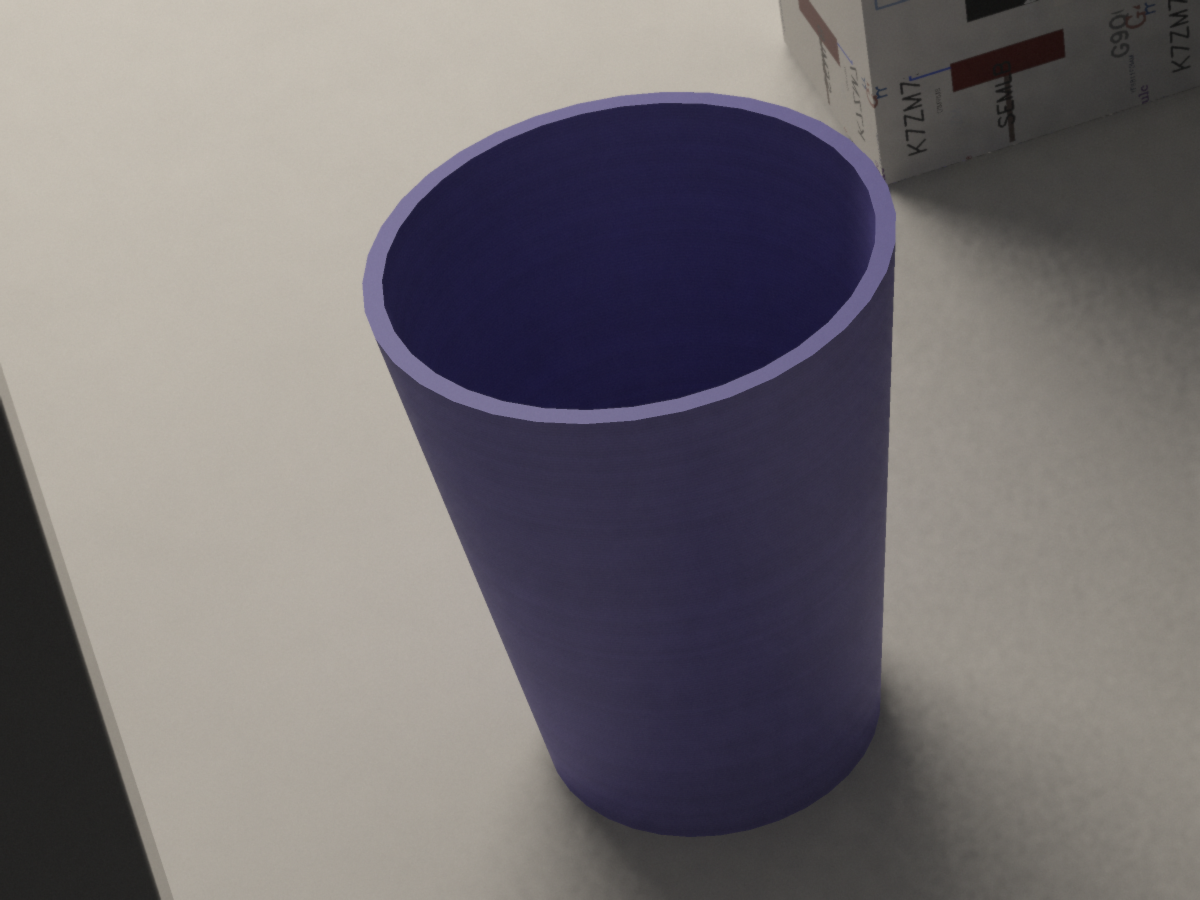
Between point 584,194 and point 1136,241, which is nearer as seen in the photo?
point 584,194

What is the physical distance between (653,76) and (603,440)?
24.7 centimetres

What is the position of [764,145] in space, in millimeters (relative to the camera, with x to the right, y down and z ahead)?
(26, -47, 534)

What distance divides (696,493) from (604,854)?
85mm

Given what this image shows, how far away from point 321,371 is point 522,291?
0.12 m

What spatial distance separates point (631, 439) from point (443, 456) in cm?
3.6

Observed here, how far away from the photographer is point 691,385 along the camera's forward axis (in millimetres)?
566

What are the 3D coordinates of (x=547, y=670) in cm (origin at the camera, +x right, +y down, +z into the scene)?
(-0.8, 3.4, 53.3)

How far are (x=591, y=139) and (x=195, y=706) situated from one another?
12.7cm

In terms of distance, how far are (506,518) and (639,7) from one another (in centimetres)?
25.7

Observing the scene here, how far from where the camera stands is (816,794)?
55.2 centimetres

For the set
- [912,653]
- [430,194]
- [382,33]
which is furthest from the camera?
[382,33]

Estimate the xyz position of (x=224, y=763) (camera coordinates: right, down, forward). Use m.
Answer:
(-0.063, 0.053, 0.581)

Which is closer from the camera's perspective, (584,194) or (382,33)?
(584,194)

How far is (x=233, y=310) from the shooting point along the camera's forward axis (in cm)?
67.8

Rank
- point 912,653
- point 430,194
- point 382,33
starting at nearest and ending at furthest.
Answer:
point 430,194 < point 912,653 < point 382,33

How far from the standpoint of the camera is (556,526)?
1.639 feet

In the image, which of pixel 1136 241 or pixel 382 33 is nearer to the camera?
pixel 1136 241

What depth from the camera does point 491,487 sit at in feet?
1.64

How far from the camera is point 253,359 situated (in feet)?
2.18

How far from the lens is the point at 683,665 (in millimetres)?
519

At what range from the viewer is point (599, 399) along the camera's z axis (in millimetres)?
565

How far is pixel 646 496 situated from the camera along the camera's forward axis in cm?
49.1
